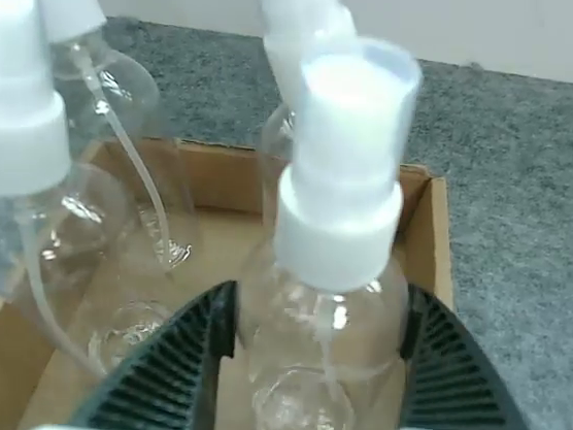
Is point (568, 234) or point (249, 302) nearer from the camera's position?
point (249, 302)

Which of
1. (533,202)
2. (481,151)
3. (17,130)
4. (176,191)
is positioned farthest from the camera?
(481,151)

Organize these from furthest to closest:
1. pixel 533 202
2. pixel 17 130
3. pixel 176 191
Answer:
pixel 533 202, pixel 176 191, pixel 17 130

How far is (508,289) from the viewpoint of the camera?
0.668 feet

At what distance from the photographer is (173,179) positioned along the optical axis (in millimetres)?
204

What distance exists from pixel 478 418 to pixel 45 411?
0.529 feet

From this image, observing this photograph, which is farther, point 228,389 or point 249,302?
point 228,389

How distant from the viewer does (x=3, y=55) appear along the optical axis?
8.6cm

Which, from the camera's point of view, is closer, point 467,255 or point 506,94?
point 467,255

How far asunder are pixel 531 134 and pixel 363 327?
214 millimetres

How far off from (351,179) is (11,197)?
0.075 meters

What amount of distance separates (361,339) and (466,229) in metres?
0.141

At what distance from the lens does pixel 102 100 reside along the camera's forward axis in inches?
5.74

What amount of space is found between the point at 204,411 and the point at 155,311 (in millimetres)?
113

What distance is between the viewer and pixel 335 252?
0.086 metres

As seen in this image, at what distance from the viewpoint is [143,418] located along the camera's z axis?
3.25 inches

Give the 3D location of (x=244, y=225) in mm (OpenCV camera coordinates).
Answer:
(-20, 5, 226)

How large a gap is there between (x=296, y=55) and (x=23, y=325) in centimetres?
13.9

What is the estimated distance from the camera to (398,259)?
209 millimetres

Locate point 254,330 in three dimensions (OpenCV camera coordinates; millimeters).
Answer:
(-8, 27, 111)

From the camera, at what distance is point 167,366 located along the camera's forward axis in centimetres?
9.2

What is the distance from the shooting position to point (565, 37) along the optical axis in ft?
0.893

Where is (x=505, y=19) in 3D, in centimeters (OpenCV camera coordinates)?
(13.0, -11.7, 27.4)
